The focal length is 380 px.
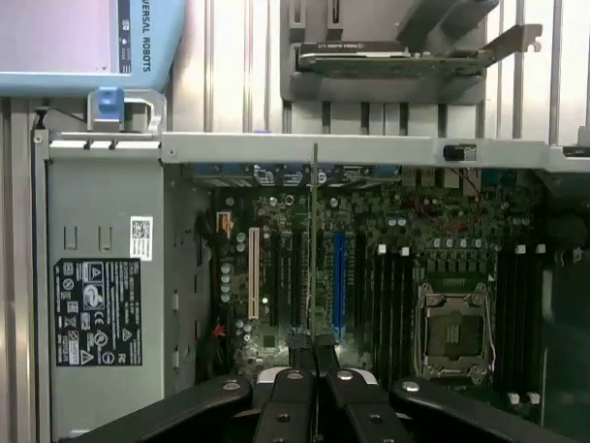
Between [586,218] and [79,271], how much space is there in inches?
15.48

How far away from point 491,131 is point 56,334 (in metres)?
0.417

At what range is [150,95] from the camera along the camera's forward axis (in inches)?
14.02

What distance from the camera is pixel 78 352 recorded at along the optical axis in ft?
0.724

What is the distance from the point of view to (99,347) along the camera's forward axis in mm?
221

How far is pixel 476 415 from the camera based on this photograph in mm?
85

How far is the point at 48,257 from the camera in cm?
21.9

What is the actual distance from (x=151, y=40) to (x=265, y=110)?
0.396 ft

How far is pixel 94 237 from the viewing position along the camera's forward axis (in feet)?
0.722

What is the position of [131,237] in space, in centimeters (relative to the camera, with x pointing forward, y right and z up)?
(22.1, -9.5, -1.0)

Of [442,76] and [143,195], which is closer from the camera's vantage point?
[143,195]

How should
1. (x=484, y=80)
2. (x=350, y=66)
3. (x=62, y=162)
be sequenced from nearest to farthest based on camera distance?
(x=62, y=162)
(x=350, y=66)
(x=484, y=80)

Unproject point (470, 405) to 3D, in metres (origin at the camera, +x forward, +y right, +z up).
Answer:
(0.090, 0.042, -0.044)

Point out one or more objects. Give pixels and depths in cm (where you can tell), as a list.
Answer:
- processor socket (453, 331): 37.5 cm
- ram (314, 233)

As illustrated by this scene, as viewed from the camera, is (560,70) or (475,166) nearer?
(475,166)

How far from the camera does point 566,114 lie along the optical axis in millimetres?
397

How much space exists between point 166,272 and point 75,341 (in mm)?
65

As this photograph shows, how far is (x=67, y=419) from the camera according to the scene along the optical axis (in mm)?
221
